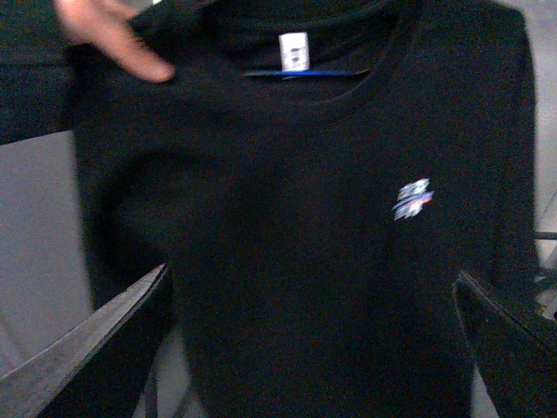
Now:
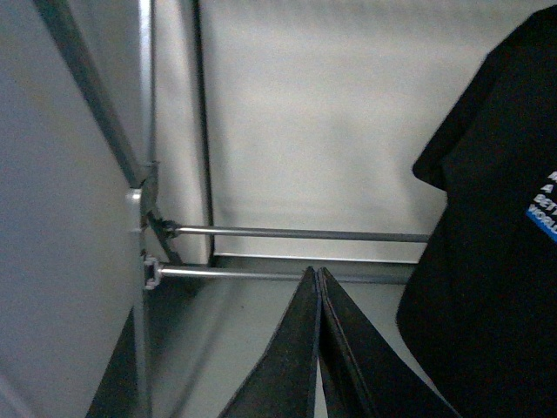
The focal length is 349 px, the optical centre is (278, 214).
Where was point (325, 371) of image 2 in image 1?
on the gripper
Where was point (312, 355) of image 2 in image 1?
on the gripper
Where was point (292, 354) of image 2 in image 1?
on the gripper
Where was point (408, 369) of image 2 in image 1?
on the gripper
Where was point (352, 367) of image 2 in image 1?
on the gripper
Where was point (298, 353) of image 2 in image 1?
on the gripper
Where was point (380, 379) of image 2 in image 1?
on the gripper
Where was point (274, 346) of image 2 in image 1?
on the gripper
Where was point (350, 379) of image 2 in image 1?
on the gripper
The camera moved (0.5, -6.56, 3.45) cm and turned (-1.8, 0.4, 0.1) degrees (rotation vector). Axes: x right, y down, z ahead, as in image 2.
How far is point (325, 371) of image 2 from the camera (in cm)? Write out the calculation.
Match in image 1: it moves with the camera, so can't triangulate
Depth ≈ 8.5 cm
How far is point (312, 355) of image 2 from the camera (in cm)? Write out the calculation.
Match in image 1: it moves with the camera, so can't triangulate
Depth ≈ 6.9 cm
